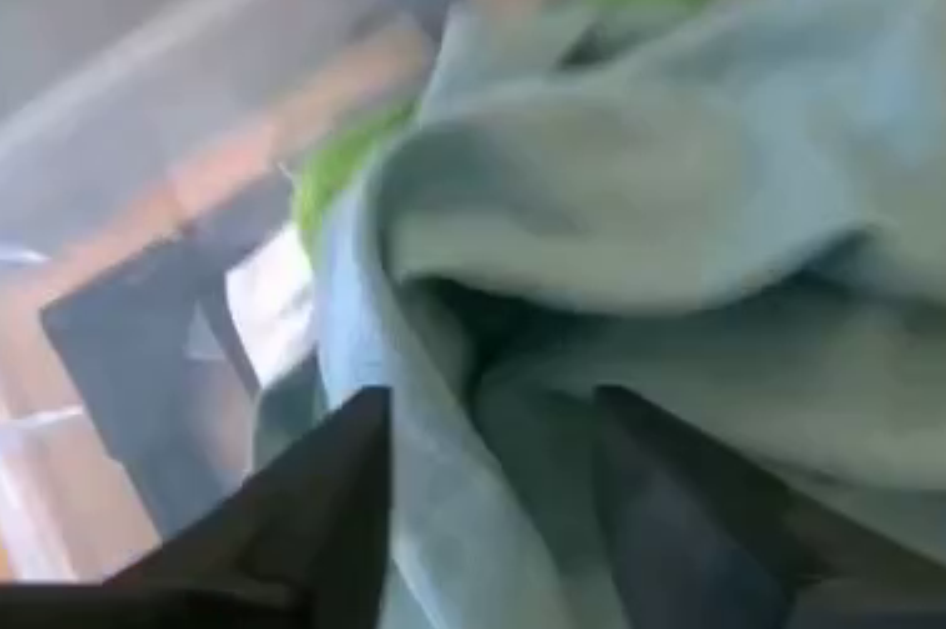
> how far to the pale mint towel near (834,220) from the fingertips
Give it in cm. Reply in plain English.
Distance from the fingertips to the pale mint towel near (834,220): 5.7 centimetres.
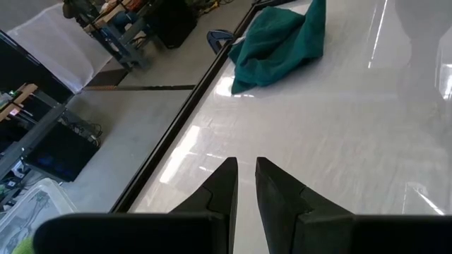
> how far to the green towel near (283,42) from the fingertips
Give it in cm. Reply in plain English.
Distance from the fingertips to the green towel near (283,42): 41.6 centimetres.
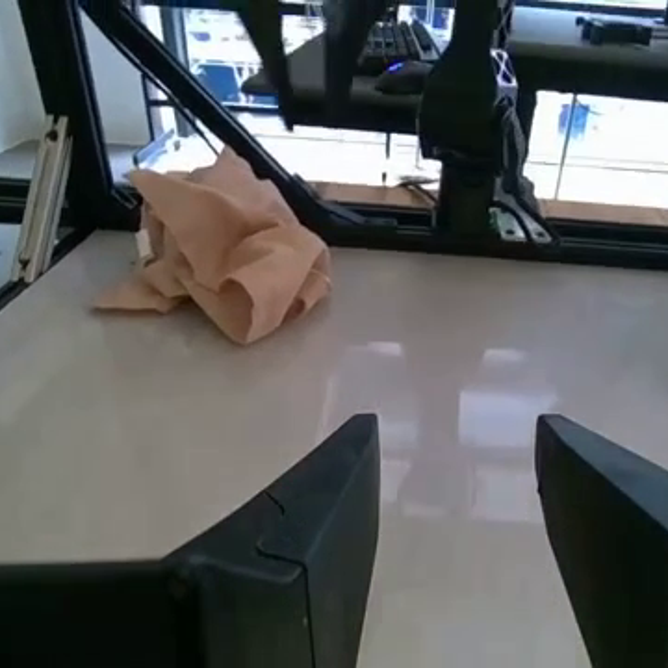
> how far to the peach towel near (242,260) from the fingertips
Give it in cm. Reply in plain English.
Distance from the fingertips to the peach towel near (242,260): 36.1 centimetres.
